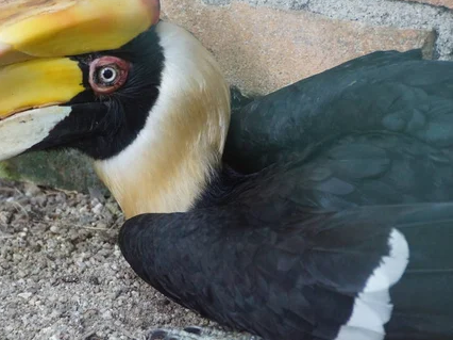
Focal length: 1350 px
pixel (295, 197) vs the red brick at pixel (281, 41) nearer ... Pixel (295, 197)
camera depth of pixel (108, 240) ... 117.7 centimeters
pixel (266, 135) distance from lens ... 106.5 centimeters
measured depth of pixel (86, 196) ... 124.7 centimeters
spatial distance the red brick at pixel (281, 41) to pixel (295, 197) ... 20.5 centimeters
